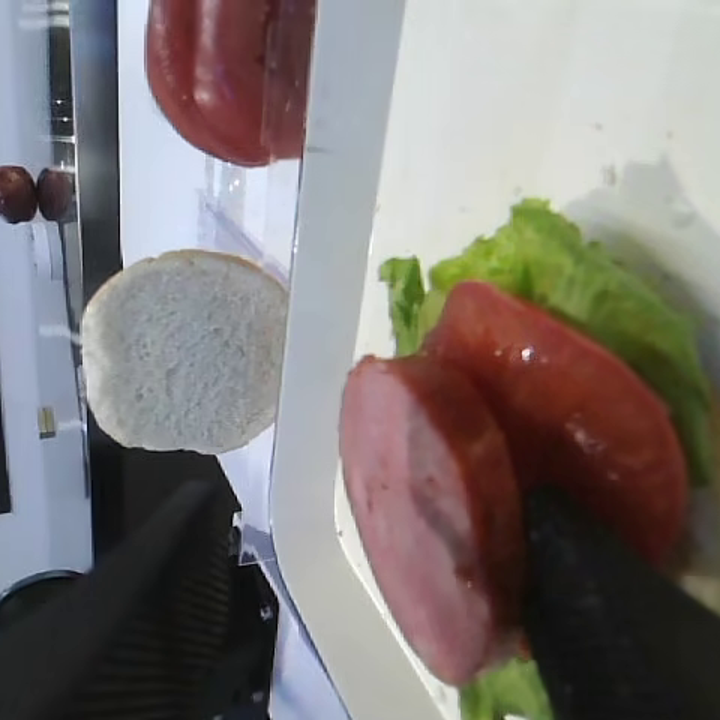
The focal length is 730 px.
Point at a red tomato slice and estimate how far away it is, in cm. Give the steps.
Position in the image: (575, 405)
Opposite edges: (433, 331), (687, 493)
Apparent span = √((687 − 433)² + (493 − 331)²) = 301 px
True span ≈ 5.3 cm
Depth = focal length × true span / apparent span = 730 × 5.3 / 301 = 12.9 cm
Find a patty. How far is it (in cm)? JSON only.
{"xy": [431, 518], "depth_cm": 12.1}
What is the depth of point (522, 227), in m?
0.136
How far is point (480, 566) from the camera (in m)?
0.102
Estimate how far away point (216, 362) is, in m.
0.287
